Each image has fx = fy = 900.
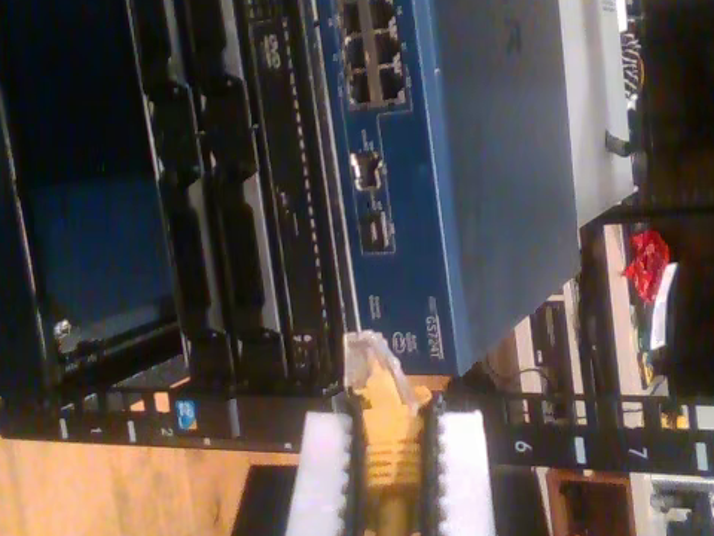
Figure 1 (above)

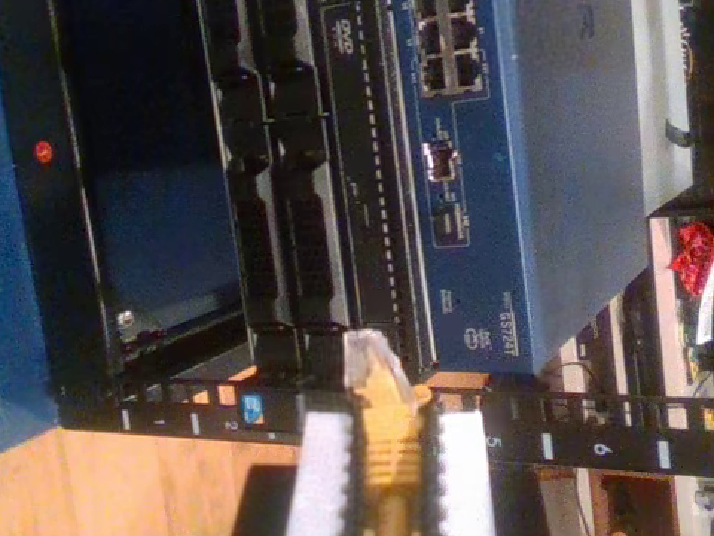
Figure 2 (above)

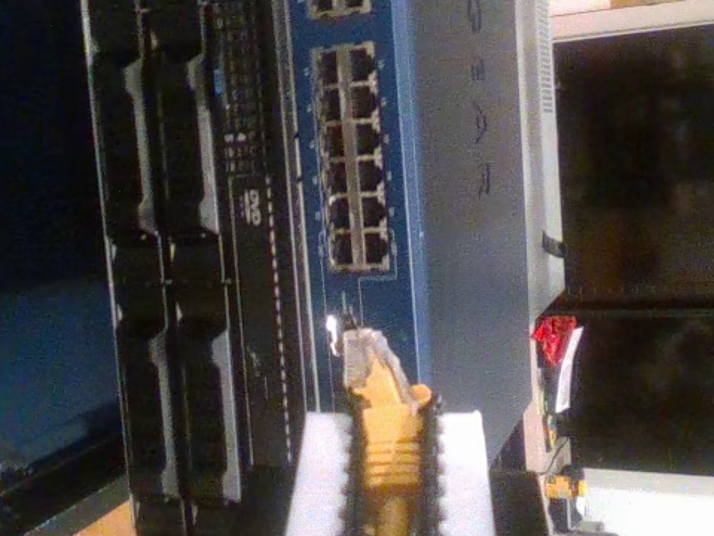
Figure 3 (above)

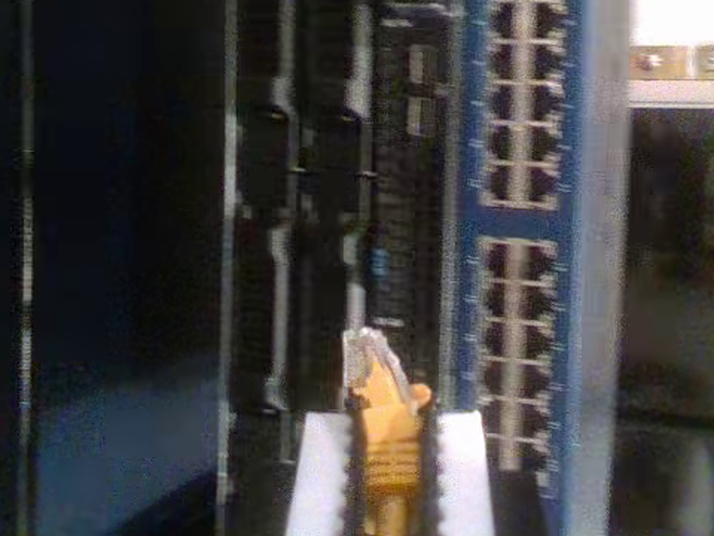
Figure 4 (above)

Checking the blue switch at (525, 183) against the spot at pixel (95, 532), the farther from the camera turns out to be the spot at pixel (95, 532).
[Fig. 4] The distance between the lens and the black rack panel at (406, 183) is 0.322 m.
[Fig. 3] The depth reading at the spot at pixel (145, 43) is 0.365 m.
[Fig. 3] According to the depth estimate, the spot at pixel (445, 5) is 0.402 m from the camera.
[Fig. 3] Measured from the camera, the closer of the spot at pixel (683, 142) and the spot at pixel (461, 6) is the spot at pixel (461, 6).
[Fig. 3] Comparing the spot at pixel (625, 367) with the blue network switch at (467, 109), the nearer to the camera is the blue network switch at (467, 109).
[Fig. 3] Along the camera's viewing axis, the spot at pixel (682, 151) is 2.714 m out.
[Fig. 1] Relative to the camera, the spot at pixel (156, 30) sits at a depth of 0.394 m.
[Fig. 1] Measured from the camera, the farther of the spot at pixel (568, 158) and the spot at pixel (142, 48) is the spot at pixel (568, 158).
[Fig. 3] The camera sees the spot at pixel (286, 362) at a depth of 0.366 m.
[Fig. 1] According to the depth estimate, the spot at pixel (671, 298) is 2.711 m from the camera.
